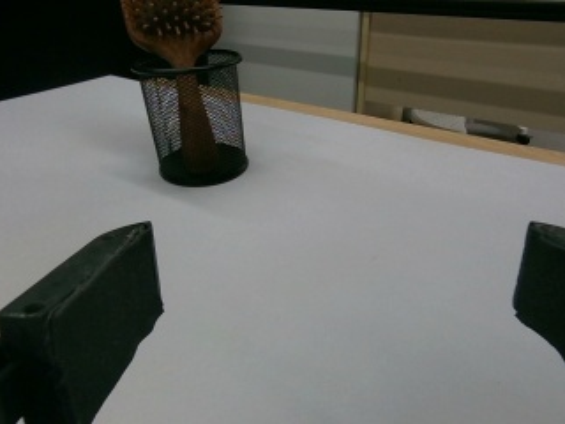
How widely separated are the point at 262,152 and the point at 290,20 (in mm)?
1334

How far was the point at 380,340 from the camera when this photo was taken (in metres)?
0.195

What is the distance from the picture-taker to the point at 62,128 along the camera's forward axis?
474 mm

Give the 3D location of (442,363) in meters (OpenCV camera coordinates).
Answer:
(0.078, 0.073, 0.182)

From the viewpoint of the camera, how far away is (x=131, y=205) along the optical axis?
31.6 centimetres

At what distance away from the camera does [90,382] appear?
0.067m

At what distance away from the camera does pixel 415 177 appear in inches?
13.54

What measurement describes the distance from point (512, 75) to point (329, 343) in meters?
1.348

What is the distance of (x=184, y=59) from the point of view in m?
0.339

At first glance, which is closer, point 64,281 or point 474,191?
point 64,281

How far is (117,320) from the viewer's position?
75 millimetres

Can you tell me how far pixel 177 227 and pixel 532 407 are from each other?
0.238m

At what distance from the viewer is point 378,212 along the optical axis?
11.62 inches

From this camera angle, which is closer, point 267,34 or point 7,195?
point 7,195

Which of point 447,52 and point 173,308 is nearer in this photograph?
point 173,308

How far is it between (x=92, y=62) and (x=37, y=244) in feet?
3.461

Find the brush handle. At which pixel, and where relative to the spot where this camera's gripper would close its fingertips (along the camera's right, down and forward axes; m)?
(189, 113), offset (-0.089, -0.086, 0.202)

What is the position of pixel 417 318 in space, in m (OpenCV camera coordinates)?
(0.074, 0.058, 0.205)
